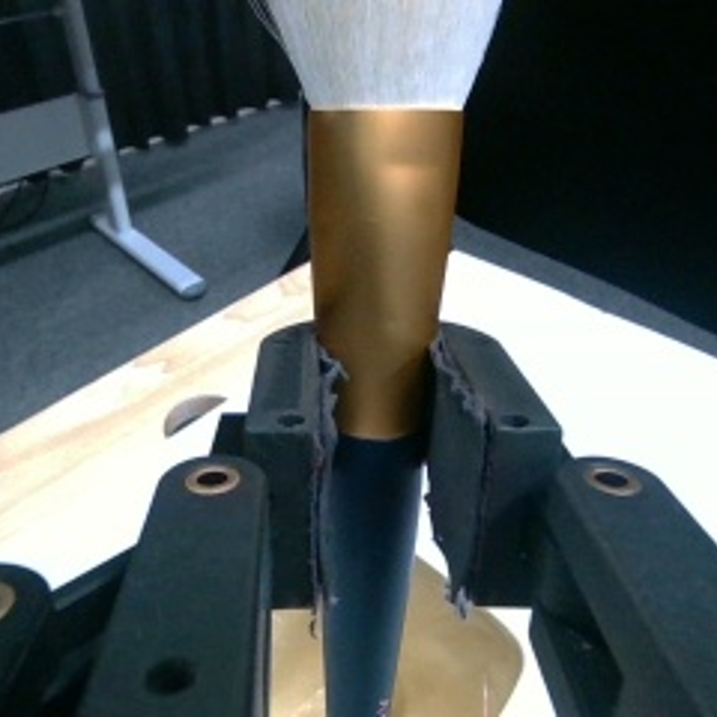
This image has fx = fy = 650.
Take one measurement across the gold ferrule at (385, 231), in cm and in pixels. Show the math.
Actual size ≈ 4.6 cm
Edges: (385, 112), (385, 437)
Size in the image = 437 - 112 = 325 px
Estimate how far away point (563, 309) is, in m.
0.461
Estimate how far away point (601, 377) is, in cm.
40.4
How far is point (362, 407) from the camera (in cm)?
9.7
